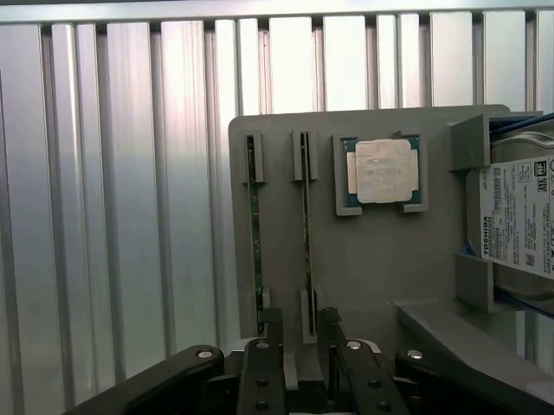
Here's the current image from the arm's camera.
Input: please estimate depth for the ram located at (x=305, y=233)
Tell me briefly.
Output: The ram located at (x=305, y=233) is at a depth of 0.239 metres.
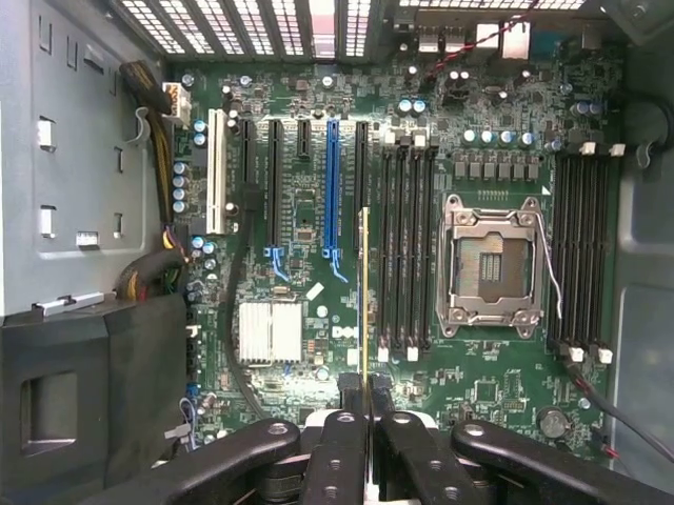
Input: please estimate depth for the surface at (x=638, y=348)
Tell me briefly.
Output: The surface at (x=638, y=348) is at a depth of 0.278 metres.
